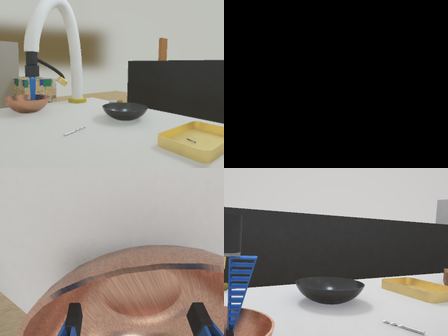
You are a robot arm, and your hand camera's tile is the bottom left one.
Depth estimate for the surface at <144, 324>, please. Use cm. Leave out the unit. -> 18.0
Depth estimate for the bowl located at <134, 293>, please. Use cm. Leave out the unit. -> 15.4
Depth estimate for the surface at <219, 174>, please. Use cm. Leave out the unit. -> 9.8
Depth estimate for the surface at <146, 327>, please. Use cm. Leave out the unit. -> 18.0
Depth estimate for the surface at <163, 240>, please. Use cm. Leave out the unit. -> 12.5
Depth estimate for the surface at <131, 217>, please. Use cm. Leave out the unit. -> 11.3
